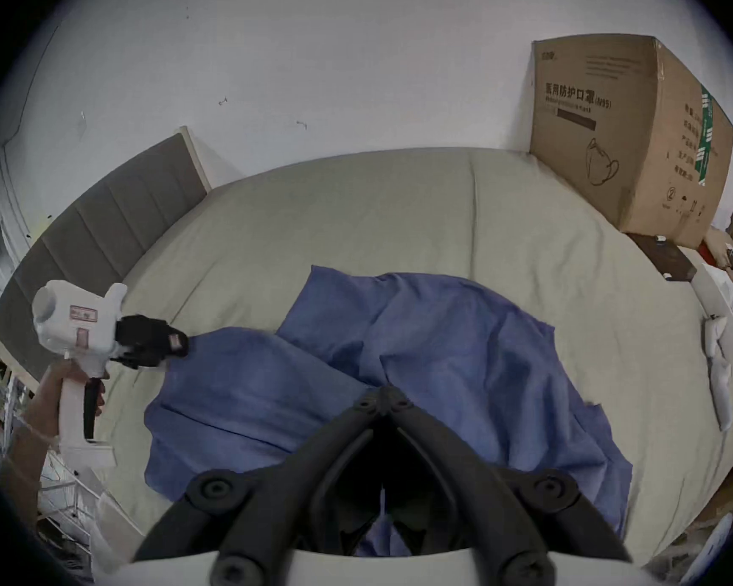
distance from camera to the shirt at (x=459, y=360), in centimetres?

~22 centimetres

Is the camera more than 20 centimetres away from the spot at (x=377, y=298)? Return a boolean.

True

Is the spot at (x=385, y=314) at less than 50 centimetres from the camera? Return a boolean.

True

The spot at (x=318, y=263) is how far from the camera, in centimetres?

~38 centimetres

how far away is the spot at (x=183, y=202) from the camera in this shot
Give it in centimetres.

~83 centimetres

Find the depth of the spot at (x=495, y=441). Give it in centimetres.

~16 centimetres

